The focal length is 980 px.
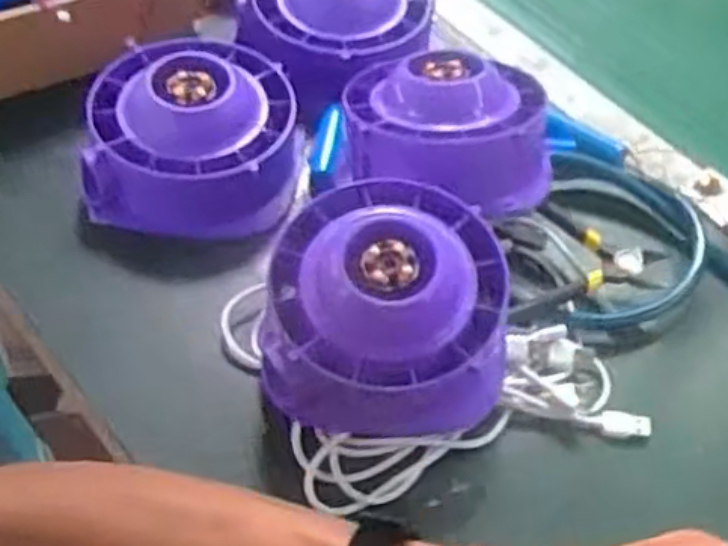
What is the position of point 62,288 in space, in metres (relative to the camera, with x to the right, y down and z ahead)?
(-0.184, 0.010, 0.603)

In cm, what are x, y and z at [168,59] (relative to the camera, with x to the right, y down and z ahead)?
(-12.8, -14.0, 64.6)

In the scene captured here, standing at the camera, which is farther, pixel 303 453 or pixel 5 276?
pixel 5 276

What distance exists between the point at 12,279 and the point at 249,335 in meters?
0.148

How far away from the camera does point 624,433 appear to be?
0.555 meters

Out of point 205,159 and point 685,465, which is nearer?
point 685,465

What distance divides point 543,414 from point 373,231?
14.5 centimetres

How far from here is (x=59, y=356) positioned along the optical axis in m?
0.577

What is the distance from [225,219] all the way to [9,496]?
27.8cm

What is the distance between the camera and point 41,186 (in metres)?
0.649

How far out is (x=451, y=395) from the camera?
21.02 inches

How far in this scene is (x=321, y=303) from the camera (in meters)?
0.525

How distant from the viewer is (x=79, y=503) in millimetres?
400

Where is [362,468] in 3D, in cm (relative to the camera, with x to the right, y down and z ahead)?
(-0.1, 10.6, 53.1)

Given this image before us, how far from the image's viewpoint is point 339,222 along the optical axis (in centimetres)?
53.9

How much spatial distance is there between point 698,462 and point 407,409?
16.8 centimetres

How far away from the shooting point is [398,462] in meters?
0.531

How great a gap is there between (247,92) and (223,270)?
0.383 feet

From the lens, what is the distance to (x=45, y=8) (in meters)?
0.661

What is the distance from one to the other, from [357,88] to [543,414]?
0.807 ft

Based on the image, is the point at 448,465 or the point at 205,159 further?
the point at 205,159
